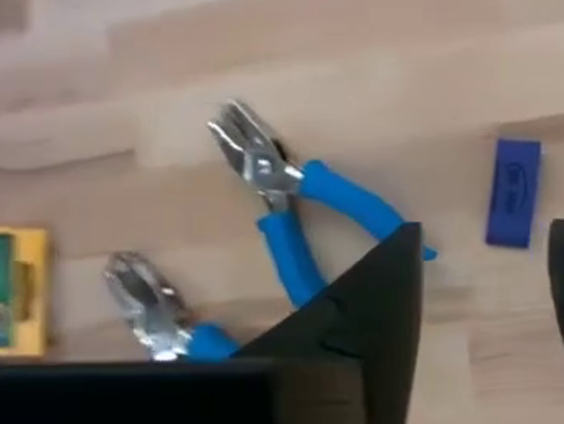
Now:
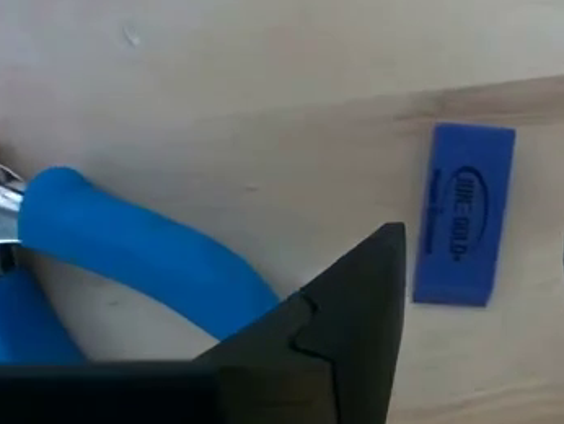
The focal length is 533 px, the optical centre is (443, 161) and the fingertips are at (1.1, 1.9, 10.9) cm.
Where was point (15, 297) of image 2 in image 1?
[291, 221]
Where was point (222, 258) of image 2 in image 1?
[383, 207]
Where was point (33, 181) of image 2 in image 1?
[305, 167]
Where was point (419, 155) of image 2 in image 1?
[490, 156]
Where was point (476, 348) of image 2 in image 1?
[523, 276]
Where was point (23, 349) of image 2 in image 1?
[293, 247]
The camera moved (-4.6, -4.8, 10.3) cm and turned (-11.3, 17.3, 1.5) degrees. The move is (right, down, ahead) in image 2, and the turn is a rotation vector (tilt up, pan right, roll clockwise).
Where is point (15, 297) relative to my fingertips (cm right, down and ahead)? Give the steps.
Same point in image 1: (291, 221)
Lens distortion: small
Without the rotation = (291, 221) rotated by (11.3, -17.3, -1.5) degrees = (95, 123)
Disparity in y = 123 - 297 = -174 px
Pixels from centre = 123 - 161 = -38 px
Depth = (focal length * move down - pixels from centre * move ahead) / disparity = (533 * (-4.8) - (-38) * 10.3) / (-174) = (-2558.4 - (-391.4)) / (-174) = -2167 / (-174) = 12.5 cm
Right of the camera: about -10.2 cm
Down from the camera: about 3.3 cm
From the fingertips = (right, down, depth) - fingertips = (-10.2, 3.3, 12.5) - (1.1, 1.9, 10.9) = (-11.3, 1.4, 1.6) cm
Would the fingertips close on that exact spot? no
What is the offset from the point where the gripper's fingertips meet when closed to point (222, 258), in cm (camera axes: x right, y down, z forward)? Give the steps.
Same point in image 1: (383, 207)
Lens distortion: small
Without the rotation = (383, 207) rotated by (11.3, -17.3, -1.5) degrees = (208, 104)
Disparity in y = 104 - 258 = -154 px
Pixels from centre = 104 - 161 = -57 px
Depth = (focal length * move down - pixels from centre * move ahead) / disparity = (533 * (-4.8) - (-57) * 10.3) / (-154) = (-2558.4 - (-587.1)) / (-154) = -1971.3 / (-154) = 12.8 cm
Right of the camera = (x - centre x) * depth / focal length = (222 - 443) * 12.8 / 533 = -5.3 cm
Down from the camera = (y - centre y) * depth / focal length = (258 - 161) * 12.8 / 533 = 2.3 cm
From the fingertips = (right, down, depth) - fingertips = (-5.3, 2.3, 12.8) - (1.1, 1.9, 10.9) = (-6.4, 0.4, 1.9) cm
Would the fingertips close on that exact spot? no
